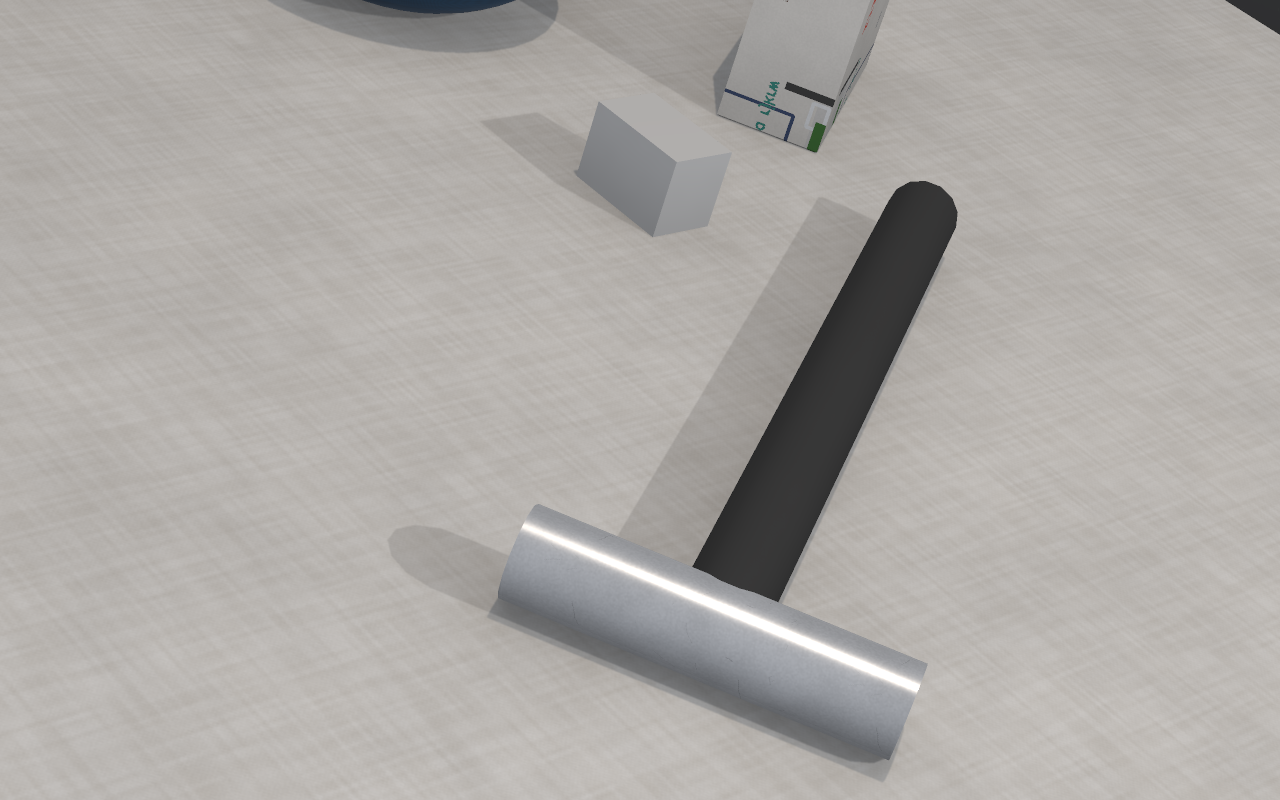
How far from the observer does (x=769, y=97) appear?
3.337ft

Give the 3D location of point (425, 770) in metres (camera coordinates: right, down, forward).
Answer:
(-0.052, 0.089, 0.679)

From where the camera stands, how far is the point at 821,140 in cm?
102.1

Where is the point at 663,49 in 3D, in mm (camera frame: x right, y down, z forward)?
(9, -132, 1062)

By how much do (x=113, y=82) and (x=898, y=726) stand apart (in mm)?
365

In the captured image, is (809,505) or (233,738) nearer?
(233,738)

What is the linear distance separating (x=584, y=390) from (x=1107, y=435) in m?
0.180

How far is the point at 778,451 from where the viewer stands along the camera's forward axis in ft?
2.615

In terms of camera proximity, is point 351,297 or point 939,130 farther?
point 939,130

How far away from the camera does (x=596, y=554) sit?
72.9 centimetres

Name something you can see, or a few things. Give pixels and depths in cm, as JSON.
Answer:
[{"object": "block", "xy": [653, 164], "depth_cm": 92.9}]

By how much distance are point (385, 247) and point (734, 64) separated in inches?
7.48

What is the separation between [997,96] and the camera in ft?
3.646

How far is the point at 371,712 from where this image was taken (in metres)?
0.691

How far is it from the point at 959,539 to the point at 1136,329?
0.177 meters

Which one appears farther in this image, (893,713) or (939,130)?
(939,130)

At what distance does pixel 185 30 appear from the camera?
0.967 m

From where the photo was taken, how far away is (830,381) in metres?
0.836
